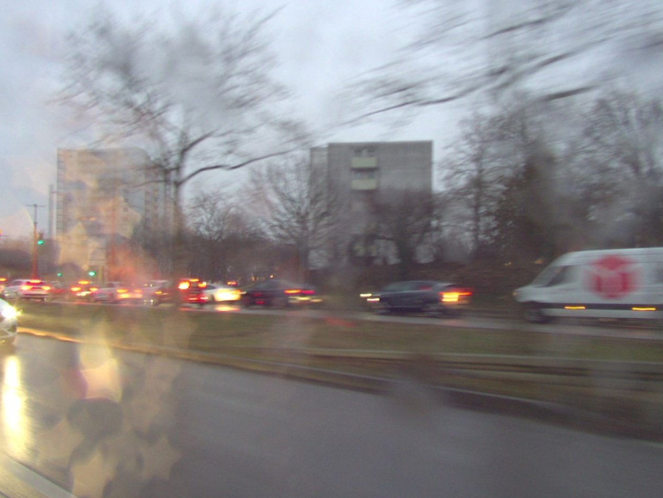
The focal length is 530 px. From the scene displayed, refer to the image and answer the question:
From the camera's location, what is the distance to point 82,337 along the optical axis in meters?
12.0

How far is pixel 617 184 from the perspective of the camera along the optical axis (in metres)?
31.7

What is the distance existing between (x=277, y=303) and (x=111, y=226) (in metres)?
42.0

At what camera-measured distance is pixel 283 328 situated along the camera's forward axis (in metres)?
15.1

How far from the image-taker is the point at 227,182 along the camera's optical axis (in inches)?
731

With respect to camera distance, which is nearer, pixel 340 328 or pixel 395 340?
pixel 395 340

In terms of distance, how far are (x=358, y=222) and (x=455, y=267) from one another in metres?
8.19

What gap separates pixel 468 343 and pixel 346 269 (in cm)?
3832

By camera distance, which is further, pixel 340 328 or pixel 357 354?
pixel 340 328

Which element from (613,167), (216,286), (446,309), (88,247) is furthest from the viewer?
(88,247)

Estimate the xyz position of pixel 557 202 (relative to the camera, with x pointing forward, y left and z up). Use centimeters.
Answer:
(3031, -1271, 253)

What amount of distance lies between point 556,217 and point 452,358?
87.3ft

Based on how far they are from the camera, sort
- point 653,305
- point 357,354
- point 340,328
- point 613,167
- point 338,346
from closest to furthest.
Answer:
point 357,354
point 338,346
point 340,328
point 653,305
point 613,167

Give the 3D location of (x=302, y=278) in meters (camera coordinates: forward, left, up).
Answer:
(42.82, 2.36, -2.35)

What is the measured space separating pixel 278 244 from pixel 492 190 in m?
19.8

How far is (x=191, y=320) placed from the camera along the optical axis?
17808mm

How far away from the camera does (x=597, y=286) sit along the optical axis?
18.4m

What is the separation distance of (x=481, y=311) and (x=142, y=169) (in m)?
20.6

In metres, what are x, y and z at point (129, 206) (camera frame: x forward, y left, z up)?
(22.40, 8.50, 1.73)

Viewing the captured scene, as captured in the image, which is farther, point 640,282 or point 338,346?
point 640,282

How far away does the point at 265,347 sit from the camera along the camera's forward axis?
1118 cm

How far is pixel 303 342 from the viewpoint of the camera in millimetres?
12455

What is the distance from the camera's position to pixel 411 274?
43.0 m
